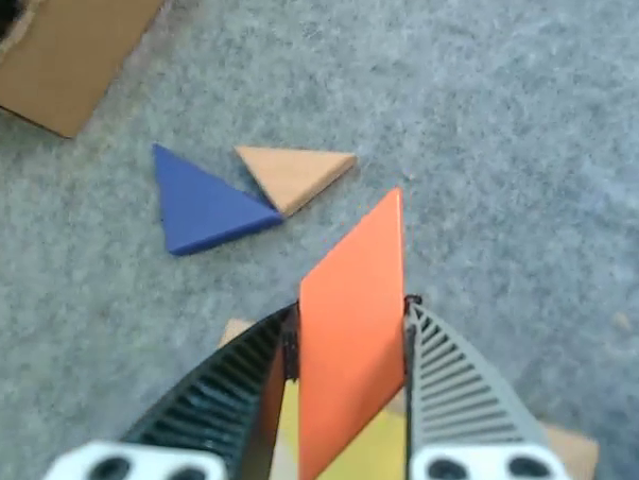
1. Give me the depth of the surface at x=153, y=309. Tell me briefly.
19.4 cm.
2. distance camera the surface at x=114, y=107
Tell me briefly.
21.8 cm from the camera.
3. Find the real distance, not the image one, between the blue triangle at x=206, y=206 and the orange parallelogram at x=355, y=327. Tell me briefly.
Looks like 8.8 cm.
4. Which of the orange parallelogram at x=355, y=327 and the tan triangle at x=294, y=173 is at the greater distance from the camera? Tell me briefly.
Farther: the tan triangle
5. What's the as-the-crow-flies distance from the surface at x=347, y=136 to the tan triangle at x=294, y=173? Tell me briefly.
Close to 2.5 cm.
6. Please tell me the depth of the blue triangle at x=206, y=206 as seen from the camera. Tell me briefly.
Somewhere near 18.3 cm.
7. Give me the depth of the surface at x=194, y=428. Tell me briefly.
Roughly 8.4 cm from the viewpoint.
